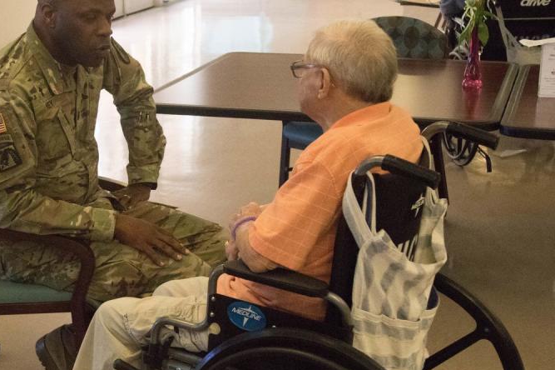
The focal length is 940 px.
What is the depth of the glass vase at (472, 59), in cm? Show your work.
Edges: (477, 27), (466, 89)
True span ≈ 23.4 cm
Apparent span = √((477 - 466)² + (89 - 27)²) = 63 px
Depth = focal length · true span / apparent span = 940 · 23.4 / 63 = 349.1 cm
